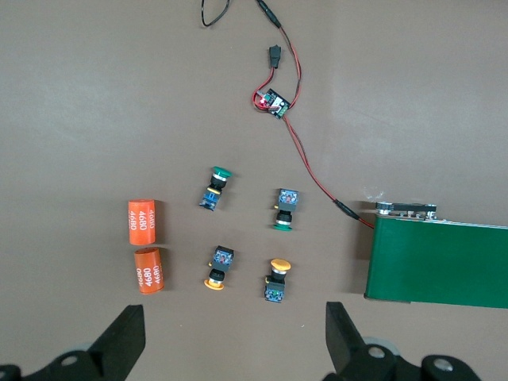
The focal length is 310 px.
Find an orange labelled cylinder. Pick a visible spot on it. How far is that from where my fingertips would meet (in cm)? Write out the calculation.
Where the fingertips would meet: at (237, 310), depth ≈ 16.4 cm
Orange labelled cylinder: at (141, 209), depth ≈ 56.1 cm
Forward = object depth - fingertip depth = 56.1 - 16.4 = 39.7 cm
Right of the fingertips ≈ -19.9 cm
Down from the fingertips ≈ -3.3 cm
Total distance = √(forward² + right² + down²) = √(39.7² + (-19.9)² + (-3.3)²) = 44.5 cm
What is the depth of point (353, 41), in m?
0.564
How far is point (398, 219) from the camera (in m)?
0.536
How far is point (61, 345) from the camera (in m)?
0.635
